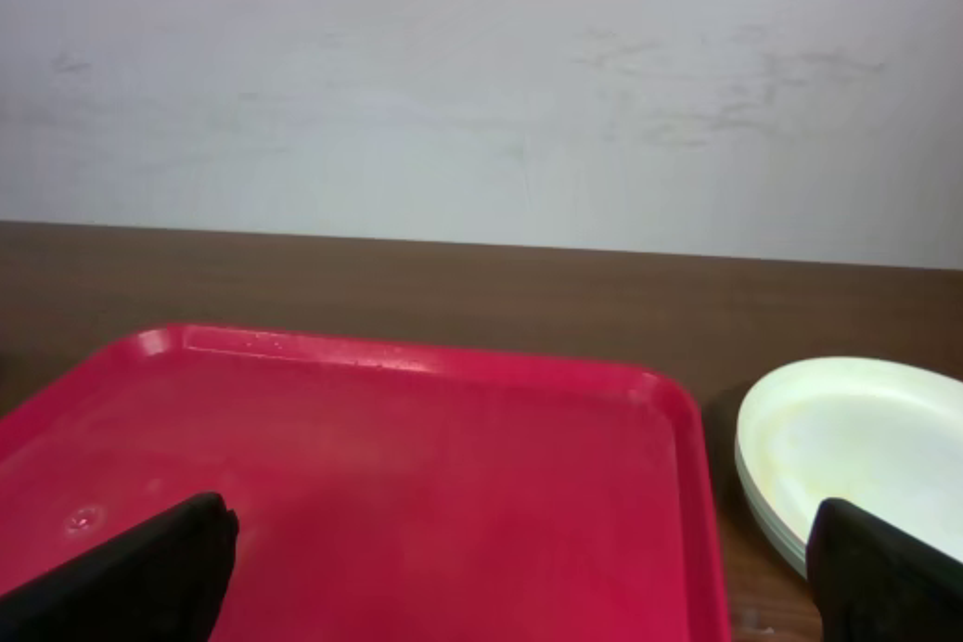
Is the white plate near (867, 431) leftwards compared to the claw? No.
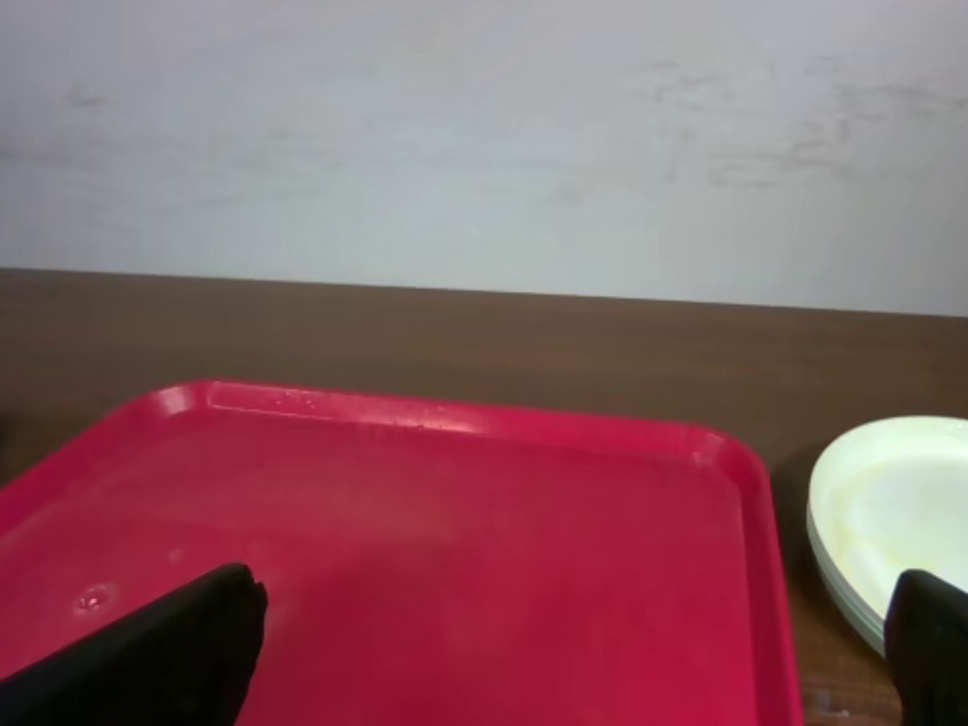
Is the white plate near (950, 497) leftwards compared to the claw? No.
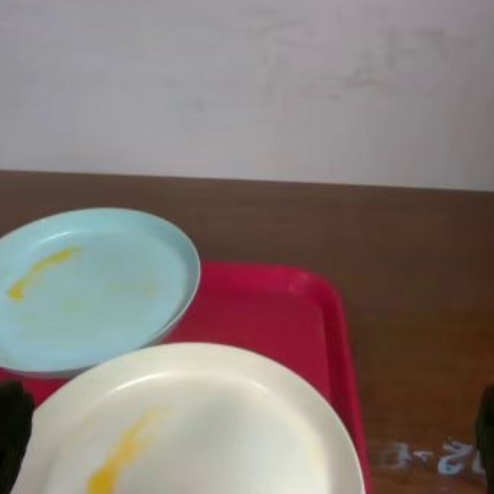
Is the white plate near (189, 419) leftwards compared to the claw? Yes.
